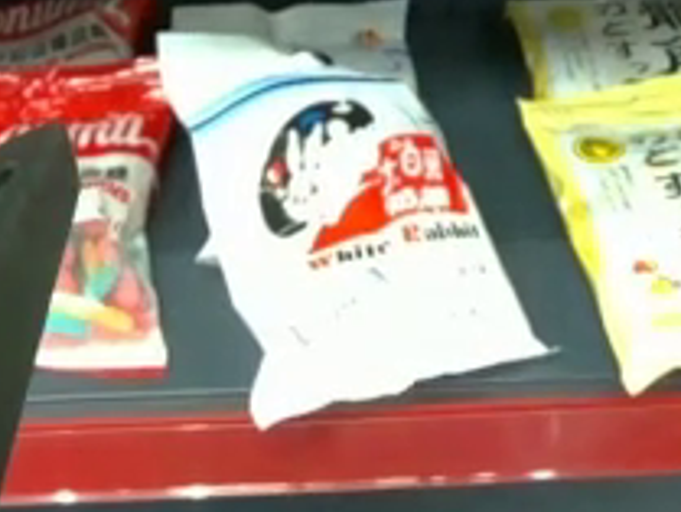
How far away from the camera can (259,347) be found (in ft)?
1.545

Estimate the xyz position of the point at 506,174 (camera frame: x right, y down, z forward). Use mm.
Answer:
(85, -41, 536)

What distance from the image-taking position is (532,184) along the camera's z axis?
53.0 centimetres

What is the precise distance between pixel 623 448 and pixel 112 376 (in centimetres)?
21.9

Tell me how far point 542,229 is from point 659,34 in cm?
15.3

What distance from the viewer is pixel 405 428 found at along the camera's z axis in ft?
1.471

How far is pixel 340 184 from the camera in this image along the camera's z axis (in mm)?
475

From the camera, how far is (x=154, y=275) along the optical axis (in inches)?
19.64

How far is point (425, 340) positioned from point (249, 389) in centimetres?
7.7

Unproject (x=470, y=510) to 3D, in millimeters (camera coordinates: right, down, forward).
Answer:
(101, 192, 815)

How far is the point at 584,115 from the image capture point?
54.3cm

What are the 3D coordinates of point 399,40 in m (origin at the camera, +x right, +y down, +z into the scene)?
(0.035, -0.122, 0.606)

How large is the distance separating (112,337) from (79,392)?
27 millimetres

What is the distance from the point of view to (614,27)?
1.918ft

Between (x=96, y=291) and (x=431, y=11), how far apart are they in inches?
10.74

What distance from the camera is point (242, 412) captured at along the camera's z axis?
45.0cm

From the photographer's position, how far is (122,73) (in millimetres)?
541
